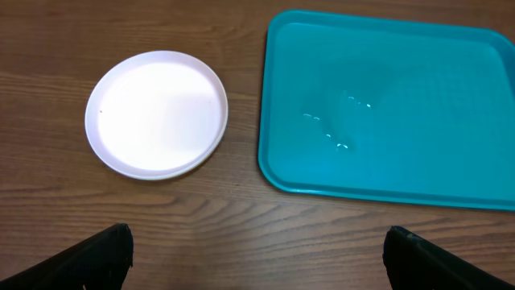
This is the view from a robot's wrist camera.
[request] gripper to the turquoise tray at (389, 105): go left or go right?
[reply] right
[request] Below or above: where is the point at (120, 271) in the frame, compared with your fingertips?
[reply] below
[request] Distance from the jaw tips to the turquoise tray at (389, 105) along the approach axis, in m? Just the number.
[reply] 0.312
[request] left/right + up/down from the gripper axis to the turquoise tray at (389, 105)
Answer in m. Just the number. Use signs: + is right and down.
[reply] [0.198, 0.046]
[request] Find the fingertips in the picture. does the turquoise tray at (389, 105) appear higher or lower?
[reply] higher
